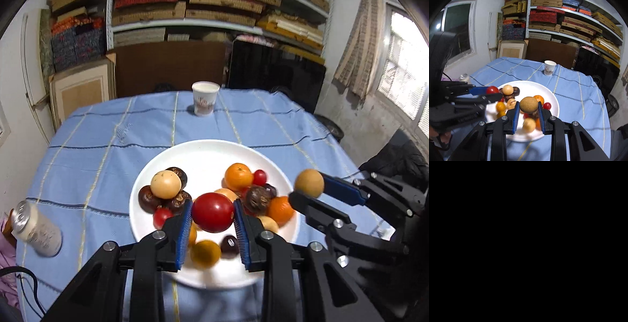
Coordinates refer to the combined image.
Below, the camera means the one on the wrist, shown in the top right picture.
- What distance separates the plate located at 548,91 from the tan-brown round fruit located at 528,105? Tell me briefly.
- 214 mm or so.
- Any idea how far the tomato located at 492,90 is from the point at 522,102? Tell me briefly.
- 75 mm or so.
- Depth reading at the tan-brown round fruit located at 528,105? Tell me briefly.
- The tan-brown round fruit located at 528,105 sits about 109 mm away.
- For the log: distance between the point at 577,104 and the point at 502,74? Tell me briefly.
- approx 447 mm
- Guess how far the tomato located at 492,90 is from the lens. Tell me briefly.
- The tomato located at 492,90 sits about 145 mm away.
- Tell me the distance between the point at 579,45 and the point at 482,70. Tell me briefly.
- 1382 mm
